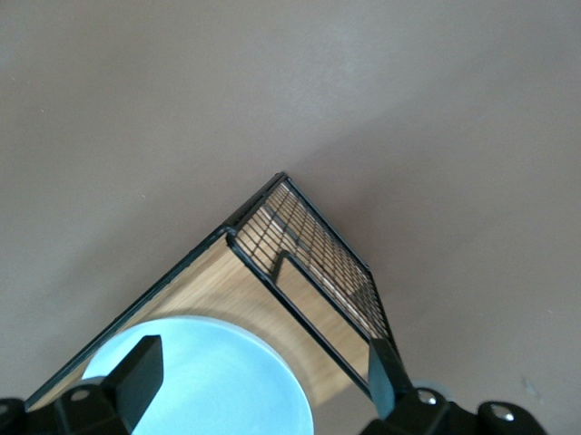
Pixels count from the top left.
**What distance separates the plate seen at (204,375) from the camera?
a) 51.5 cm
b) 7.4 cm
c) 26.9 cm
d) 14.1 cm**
c

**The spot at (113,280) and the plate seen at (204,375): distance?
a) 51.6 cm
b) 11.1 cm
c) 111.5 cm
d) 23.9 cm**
d

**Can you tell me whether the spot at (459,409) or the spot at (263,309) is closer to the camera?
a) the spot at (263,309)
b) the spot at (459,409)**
b

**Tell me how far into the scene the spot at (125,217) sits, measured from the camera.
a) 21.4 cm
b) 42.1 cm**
b

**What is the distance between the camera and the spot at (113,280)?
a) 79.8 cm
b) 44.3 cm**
b

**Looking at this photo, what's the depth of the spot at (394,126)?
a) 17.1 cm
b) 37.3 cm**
b

